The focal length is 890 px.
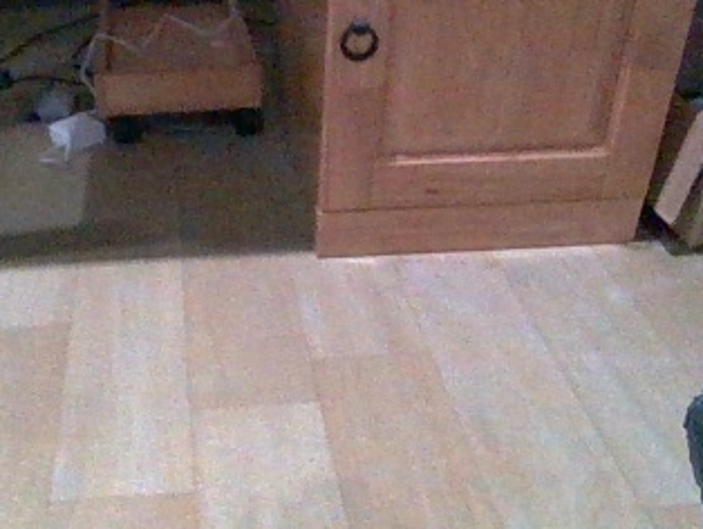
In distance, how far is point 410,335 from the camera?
3.254 feet

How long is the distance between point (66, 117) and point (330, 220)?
1.819 feet

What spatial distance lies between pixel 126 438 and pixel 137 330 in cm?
16.3

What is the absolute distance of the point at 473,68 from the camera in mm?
1014

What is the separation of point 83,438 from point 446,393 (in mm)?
361

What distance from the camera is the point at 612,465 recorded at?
0.856 m

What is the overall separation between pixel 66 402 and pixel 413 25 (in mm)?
543

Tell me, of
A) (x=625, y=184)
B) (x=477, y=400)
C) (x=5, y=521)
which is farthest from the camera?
(x=625, y=184)

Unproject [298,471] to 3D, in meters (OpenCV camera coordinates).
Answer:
(-0.050, 0.189, 0.826)

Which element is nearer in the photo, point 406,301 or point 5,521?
point 5,521

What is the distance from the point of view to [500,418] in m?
0.900

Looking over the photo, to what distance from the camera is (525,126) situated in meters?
1.063

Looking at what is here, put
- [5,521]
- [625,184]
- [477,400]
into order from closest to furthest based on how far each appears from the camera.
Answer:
[5,521], [477,400], [625,184]

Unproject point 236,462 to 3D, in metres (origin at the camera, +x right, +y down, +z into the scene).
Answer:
(-0.108, 0.183, 0.828)

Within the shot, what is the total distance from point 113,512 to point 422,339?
1.246 ft

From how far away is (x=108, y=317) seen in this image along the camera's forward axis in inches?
39.06

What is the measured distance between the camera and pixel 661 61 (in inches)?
41.44

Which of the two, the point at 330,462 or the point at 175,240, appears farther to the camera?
the point at 175,240

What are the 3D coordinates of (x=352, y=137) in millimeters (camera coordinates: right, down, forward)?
(0, -147, 1038)

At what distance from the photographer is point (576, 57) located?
3.384 feet

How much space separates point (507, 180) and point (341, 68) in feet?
0.817

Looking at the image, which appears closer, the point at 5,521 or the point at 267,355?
the point at 5,521

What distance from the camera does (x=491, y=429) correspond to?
0.885 metres
